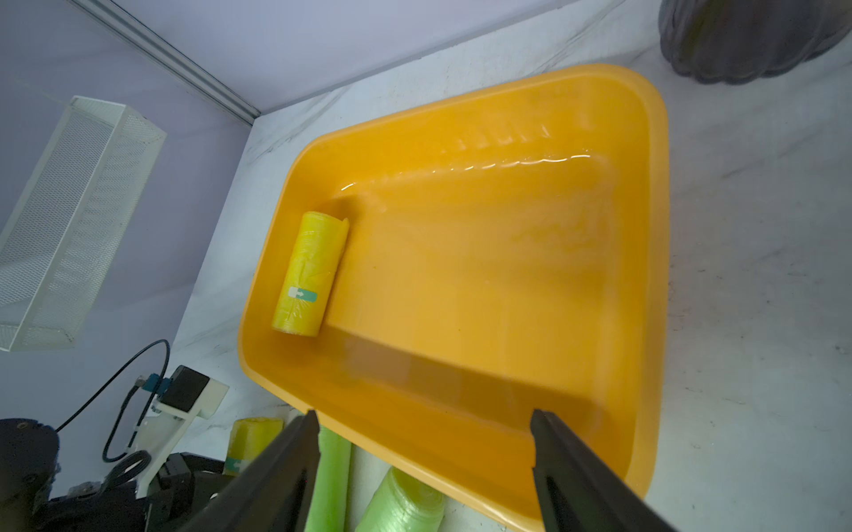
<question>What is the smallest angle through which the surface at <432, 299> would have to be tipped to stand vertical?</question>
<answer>90 degrees</answer>
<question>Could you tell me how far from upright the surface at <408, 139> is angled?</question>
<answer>9 degrees</answer>
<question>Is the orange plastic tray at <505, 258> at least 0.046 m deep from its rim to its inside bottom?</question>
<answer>yes</answer>
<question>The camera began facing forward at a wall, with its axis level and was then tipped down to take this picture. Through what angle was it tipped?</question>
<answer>54 degrees</answer>
